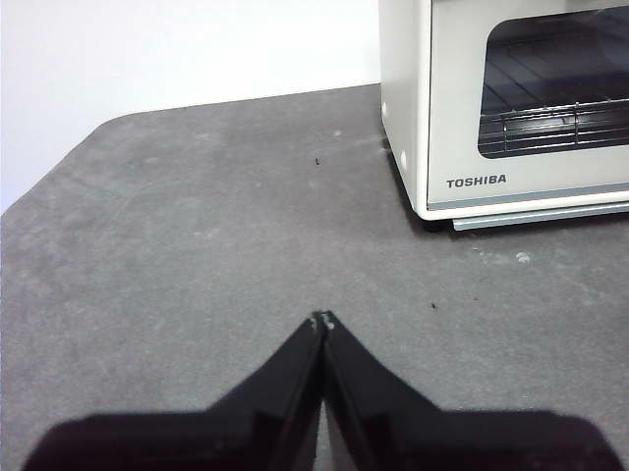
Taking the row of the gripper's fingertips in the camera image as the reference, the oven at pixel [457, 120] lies above it.
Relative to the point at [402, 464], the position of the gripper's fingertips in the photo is higher.
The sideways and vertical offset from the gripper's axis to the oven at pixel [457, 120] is 8.8 cm right and 3.9 cm up.
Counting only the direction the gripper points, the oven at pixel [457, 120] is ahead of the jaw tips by 19.7 cm.
